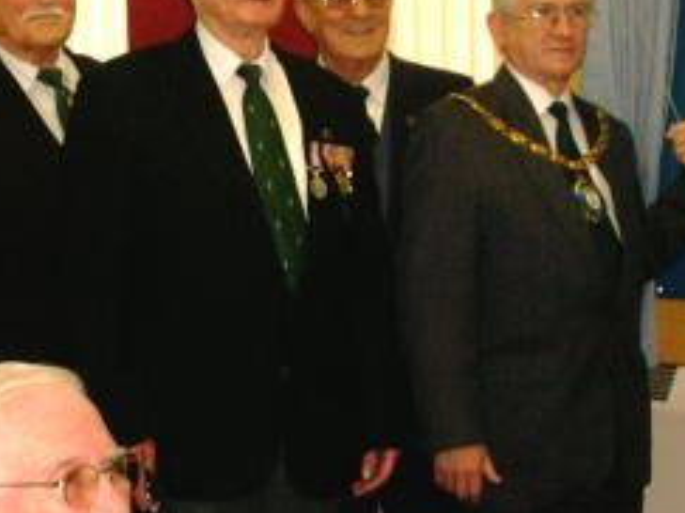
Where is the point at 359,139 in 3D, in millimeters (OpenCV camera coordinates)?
(32, -222, 3816)

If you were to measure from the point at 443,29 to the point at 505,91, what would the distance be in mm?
2385

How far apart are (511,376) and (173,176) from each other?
0.75 m

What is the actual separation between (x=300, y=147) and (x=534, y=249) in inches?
18.8

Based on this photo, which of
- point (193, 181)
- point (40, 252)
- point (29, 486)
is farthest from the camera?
point (40, 252)

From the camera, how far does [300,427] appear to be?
3673 millimetres

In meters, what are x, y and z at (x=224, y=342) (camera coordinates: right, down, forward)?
(-0.22, 0.16, 3.61)

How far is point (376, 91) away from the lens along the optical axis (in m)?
4.54

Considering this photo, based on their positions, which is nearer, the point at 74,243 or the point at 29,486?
the point at 29,486

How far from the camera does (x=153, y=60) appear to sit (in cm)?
368

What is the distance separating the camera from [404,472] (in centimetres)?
430

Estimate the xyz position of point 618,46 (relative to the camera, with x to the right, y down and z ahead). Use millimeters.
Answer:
(633, -480, 4632)

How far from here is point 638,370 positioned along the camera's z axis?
153 inches

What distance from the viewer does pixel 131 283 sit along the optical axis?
3625mm

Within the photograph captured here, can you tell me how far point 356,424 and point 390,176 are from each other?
78 cm

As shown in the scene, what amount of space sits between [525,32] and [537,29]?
23mm

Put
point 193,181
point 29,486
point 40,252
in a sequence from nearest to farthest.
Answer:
point 29,486
point 193,181
point 40,252

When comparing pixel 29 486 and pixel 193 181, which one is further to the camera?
pixel 193 181

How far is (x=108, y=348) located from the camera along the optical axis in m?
3.56

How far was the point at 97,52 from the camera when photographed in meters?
7.51

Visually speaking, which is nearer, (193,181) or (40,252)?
(193,181)

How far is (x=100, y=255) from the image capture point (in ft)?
11.7

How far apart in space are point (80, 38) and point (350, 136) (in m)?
3.93
